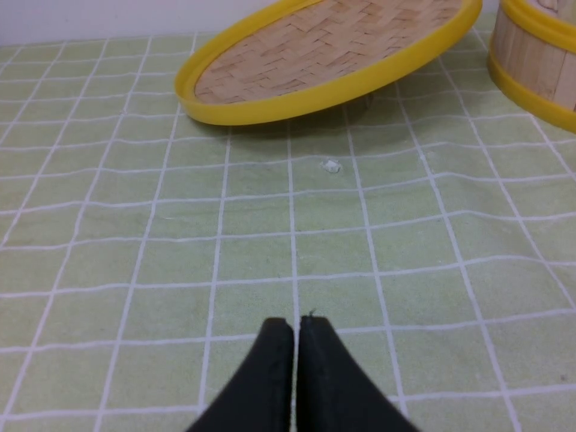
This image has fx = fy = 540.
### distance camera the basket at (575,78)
389 mm

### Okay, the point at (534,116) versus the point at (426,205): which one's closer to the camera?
the point at (426,205)

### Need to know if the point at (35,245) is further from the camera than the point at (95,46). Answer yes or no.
no

